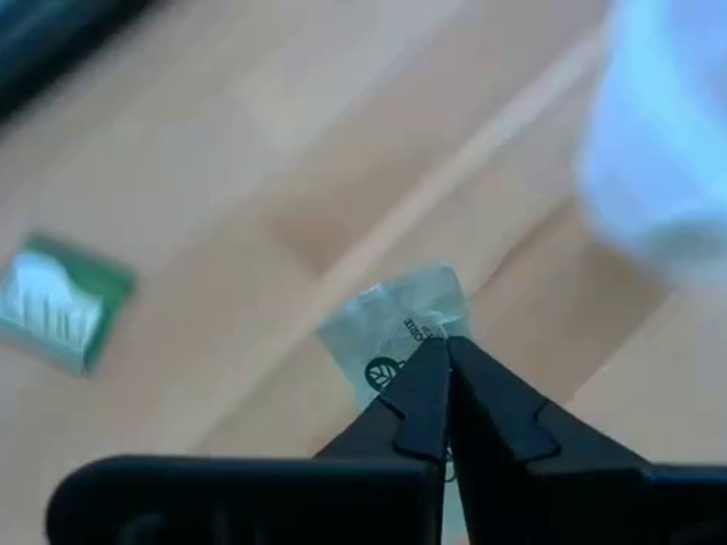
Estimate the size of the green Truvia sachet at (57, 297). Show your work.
Real span ≈ 4.2 cm
Edges: (34, 348), (79, 250)
Span in pixels = √((79 - 34)² + (348 - 250)²) = 108 px
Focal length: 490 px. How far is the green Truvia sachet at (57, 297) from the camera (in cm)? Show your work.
Depth = focal length × real span / span in pixels = 490 × 4.2 / 108 = 19.1 cm
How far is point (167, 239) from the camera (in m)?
0.199
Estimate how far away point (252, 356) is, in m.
0.184
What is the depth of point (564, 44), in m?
0.213
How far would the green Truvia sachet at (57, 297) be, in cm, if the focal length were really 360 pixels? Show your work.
Depth = focal length × real span / span in pixels = 360 × 4.2 / 108 = 14.0 cm
